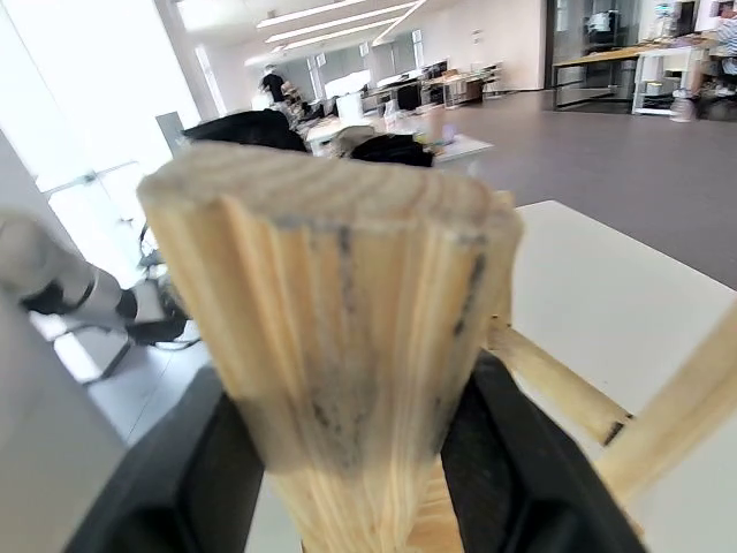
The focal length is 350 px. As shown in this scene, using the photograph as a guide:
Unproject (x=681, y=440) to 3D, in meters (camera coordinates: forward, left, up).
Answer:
(0.137, -0.126, -0.053)

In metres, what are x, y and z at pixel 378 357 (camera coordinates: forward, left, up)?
(0.061, -0.003, -0.009)

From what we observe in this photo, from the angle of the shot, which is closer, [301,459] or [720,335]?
[301,459]

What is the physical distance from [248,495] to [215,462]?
0.060 ft

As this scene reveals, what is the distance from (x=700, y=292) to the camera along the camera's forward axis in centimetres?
44.3

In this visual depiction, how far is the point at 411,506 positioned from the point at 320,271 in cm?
7.2

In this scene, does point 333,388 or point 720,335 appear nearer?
point 333,388

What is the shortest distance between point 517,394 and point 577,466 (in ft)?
0.047

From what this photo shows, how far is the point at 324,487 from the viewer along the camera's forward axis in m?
0.084

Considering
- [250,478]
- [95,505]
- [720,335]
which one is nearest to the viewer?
[95,505]

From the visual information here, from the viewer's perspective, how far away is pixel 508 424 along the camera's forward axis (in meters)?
0.061

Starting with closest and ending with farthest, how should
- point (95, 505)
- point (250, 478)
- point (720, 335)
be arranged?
point (95, 505) < point (250, 478) < point (720, 335)

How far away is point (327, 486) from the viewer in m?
0.083

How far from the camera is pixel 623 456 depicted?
15.5 centimetres

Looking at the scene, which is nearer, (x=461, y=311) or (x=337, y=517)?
(x=461, y=311)

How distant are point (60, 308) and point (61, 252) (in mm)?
56

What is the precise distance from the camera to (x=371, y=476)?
0.080 m

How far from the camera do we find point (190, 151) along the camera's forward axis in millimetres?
58

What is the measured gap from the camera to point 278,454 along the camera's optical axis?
3.02 inches

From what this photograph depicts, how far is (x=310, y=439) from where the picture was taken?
7.3cm

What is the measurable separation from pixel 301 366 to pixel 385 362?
0.049 ft

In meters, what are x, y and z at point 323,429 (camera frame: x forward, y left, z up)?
(0.070, 0.008, -0.025)

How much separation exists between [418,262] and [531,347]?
208 mm
